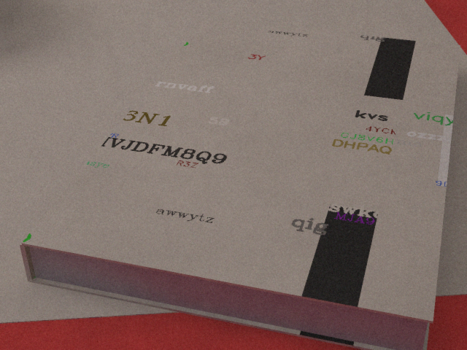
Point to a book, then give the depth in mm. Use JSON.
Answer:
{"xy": [270, 188], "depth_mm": 306}

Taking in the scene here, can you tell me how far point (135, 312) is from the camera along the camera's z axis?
0.904ft

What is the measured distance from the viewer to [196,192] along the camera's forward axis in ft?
1.00

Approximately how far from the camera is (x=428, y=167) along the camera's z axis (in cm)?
31.7

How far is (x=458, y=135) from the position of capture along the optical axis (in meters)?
0.38

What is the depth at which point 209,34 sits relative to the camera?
435 mm

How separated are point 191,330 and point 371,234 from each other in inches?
3.00

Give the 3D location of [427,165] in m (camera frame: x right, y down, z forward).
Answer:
(0.083, -0.004, 0.319)

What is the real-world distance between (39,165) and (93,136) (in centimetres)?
3.5

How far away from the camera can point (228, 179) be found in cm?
31.2

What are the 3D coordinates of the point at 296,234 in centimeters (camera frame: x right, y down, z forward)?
(2.4, 2.2, 28.1)

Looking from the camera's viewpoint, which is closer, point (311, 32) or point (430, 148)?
point (430, 148)

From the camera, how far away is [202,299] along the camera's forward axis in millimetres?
271

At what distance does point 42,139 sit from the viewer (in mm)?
378

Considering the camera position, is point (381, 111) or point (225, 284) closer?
point (225, 284)

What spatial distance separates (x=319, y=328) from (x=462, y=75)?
0.742 ft

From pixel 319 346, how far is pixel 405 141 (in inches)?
4.55

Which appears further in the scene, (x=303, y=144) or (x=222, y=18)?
(x=222, y=18)
